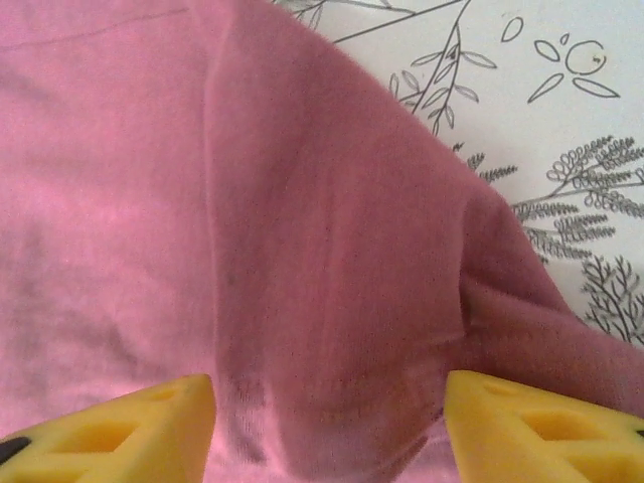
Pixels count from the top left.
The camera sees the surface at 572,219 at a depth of 92mm.
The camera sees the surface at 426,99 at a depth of 98mm.
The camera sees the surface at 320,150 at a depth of 99mm.
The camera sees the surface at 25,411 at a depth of 127mm.
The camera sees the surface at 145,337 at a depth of 118mm.
